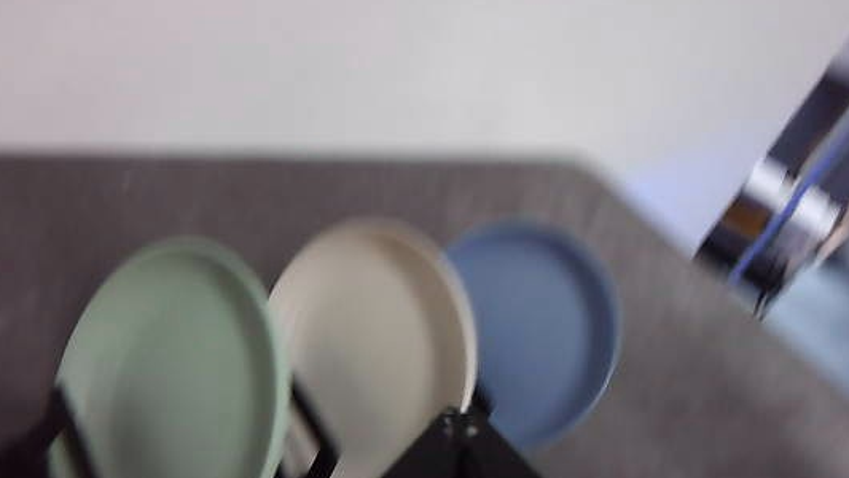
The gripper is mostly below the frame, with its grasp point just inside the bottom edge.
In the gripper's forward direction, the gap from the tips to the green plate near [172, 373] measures 29.5 centimetres.
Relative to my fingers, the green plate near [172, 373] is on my left.
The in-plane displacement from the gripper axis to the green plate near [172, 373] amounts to 17.7 centimetres left and 13.6 centimetres down.
